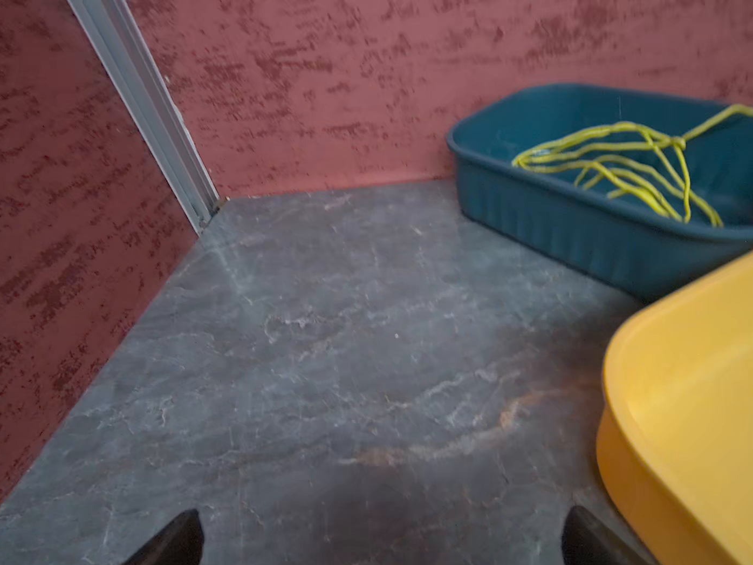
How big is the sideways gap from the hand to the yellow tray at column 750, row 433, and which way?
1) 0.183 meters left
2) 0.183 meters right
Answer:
2
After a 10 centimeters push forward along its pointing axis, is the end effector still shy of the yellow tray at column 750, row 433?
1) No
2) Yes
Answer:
1
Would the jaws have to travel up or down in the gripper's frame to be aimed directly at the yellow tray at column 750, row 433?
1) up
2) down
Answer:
2
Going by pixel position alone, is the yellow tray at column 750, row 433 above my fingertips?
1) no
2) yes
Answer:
2
